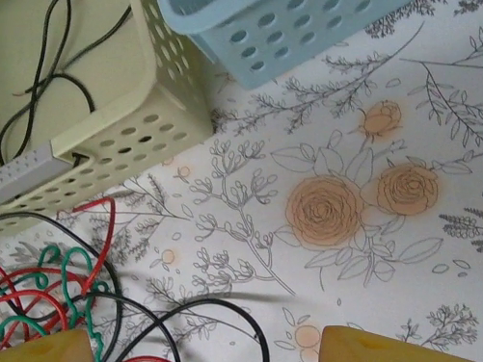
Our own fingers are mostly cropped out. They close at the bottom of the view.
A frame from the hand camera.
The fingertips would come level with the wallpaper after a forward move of 10.9 centimeters.
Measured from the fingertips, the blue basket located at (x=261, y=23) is 14.7 centimeters away.
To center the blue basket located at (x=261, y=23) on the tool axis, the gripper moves 2.8 centimeters right and 7.4 centimeters up.
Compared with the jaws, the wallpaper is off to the right.
